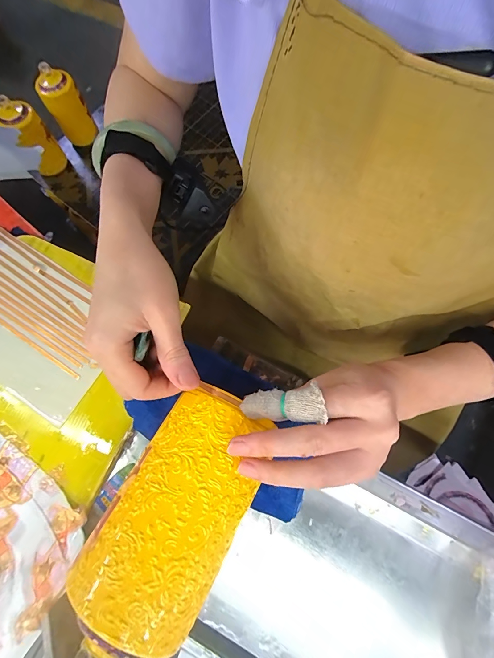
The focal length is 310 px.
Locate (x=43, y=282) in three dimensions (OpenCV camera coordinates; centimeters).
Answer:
(-24.4, -5.6, 37.4)

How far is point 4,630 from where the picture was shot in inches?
10.87

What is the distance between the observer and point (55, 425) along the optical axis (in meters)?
0.334

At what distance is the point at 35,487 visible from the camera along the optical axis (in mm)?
321

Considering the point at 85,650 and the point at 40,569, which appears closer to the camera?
the point at 85,650

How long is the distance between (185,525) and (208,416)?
2.64 inches

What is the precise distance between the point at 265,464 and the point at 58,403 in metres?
0.256

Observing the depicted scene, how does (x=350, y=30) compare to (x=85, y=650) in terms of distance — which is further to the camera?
(x=85, y=650)

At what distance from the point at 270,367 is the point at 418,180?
0.743 ft

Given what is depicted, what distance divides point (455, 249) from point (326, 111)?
3.98 inches

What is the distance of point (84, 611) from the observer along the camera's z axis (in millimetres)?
177

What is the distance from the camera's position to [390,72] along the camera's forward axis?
0.124 m

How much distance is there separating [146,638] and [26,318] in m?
0.331

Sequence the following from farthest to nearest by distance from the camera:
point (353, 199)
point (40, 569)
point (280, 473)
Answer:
point (40, 569)
point (280, 473)
point (353, 199)

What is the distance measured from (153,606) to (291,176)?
274 mm

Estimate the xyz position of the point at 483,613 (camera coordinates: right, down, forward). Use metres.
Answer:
(0.205, 0.247, 0.272)

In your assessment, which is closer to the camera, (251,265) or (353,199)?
(353,199)

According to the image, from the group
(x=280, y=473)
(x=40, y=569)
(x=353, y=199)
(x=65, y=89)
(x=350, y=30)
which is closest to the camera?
(x=350, y=30)

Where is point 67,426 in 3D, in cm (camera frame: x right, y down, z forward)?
(-19.2, 10.5, 33.3)

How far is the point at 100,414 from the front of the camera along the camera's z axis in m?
0.337

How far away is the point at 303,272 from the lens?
264 mm

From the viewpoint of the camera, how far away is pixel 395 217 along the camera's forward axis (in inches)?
6.63

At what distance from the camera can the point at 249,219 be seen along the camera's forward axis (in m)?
0.317
